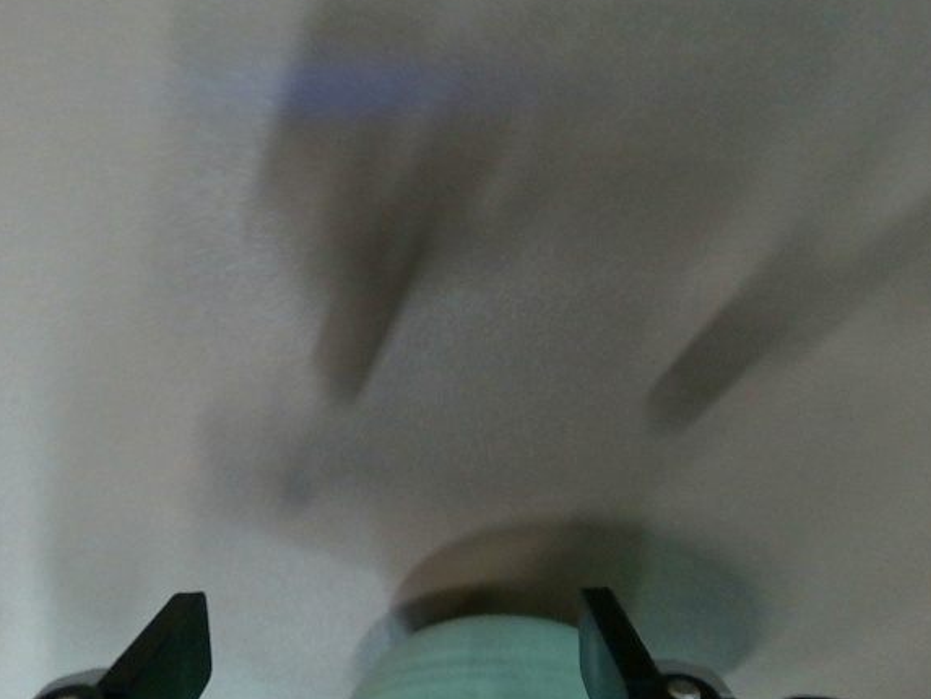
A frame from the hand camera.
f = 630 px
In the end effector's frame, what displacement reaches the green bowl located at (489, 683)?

2.7 centimeters right / 3.6 centimeters down / 1.8 centimeters forward

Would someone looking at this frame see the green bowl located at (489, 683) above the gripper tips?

no

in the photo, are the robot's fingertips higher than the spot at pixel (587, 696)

yes

